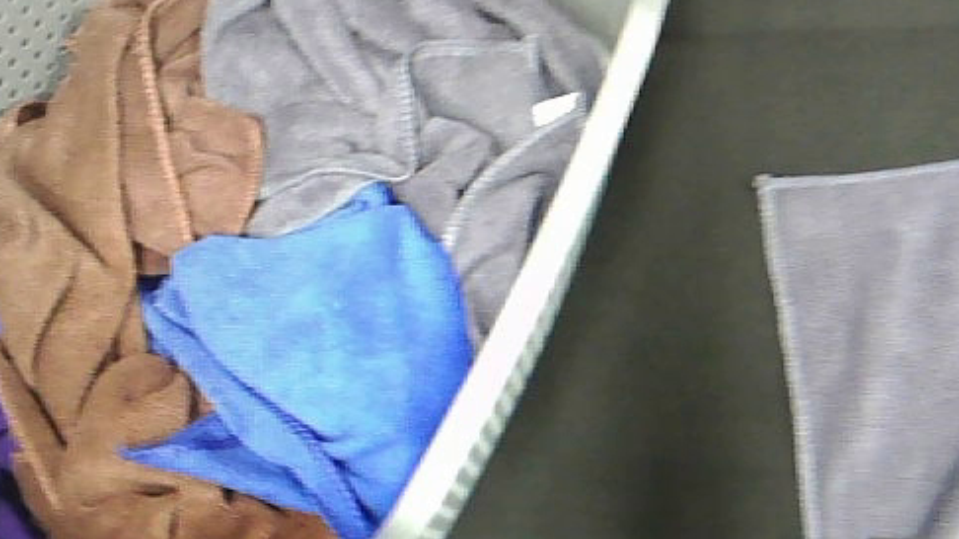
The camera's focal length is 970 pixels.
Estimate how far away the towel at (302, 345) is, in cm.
41.0
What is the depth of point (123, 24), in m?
0.429
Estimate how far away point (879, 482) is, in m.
0.458
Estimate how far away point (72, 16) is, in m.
0.442
